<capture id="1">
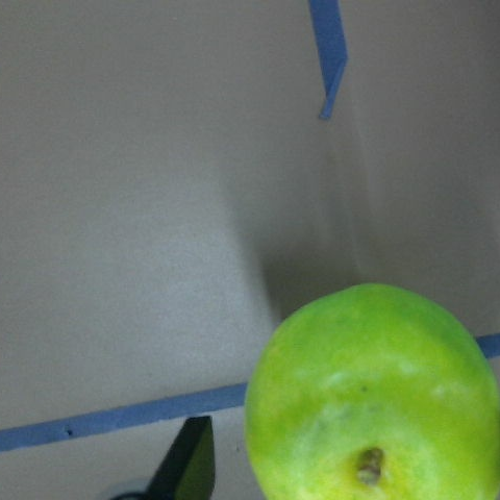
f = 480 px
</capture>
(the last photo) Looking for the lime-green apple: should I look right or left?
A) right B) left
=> A
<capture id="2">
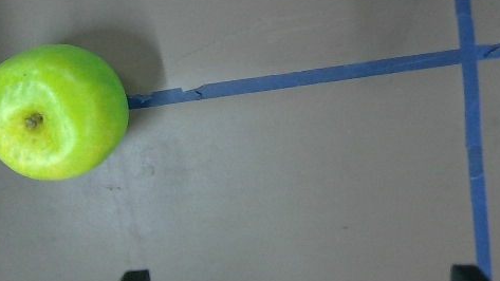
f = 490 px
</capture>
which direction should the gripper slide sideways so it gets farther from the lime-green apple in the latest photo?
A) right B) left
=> A
